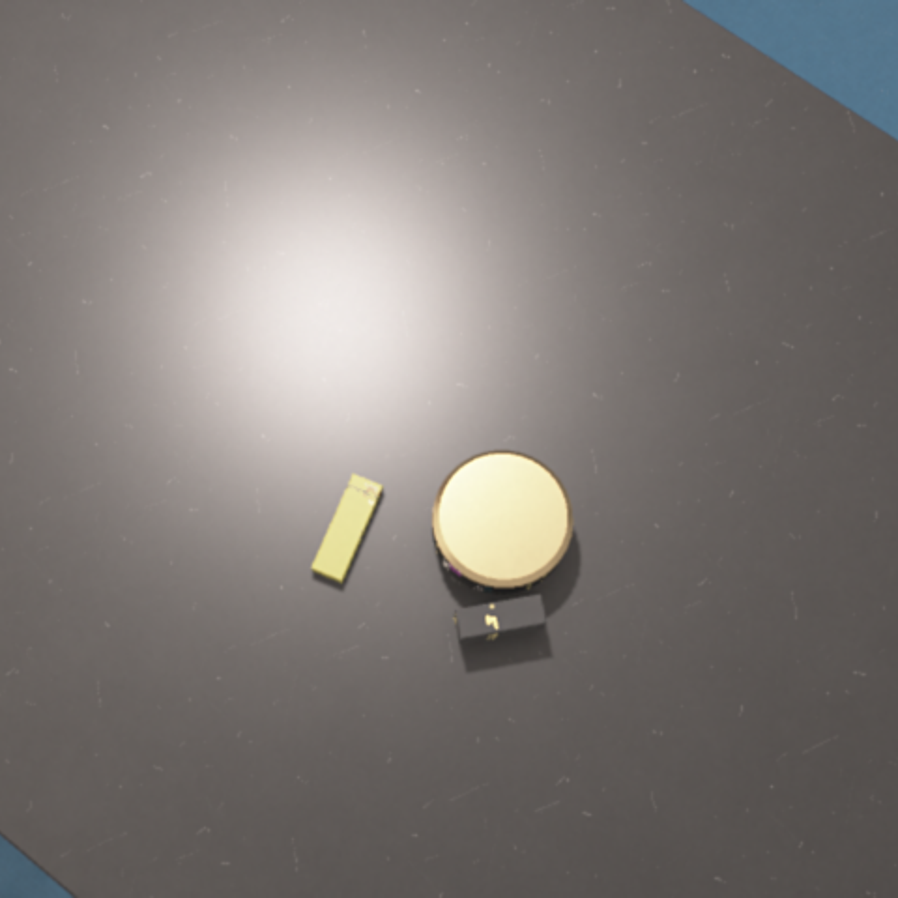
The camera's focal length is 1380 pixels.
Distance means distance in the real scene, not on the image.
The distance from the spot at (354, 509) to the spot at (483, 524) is 0.084 metres.
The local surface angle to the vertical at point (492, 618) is 90°.
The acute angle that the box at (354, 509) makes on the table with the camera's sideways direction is 68°.
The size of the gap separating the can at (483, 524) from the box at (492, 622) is 0.007 metres.
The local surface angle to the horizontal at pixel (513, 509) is 0°.
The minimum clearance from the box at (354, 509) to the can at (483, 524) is 0.035 metres.
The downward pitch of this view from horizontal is 74°.
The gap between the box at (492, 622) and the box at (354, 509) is 0.071 metres.
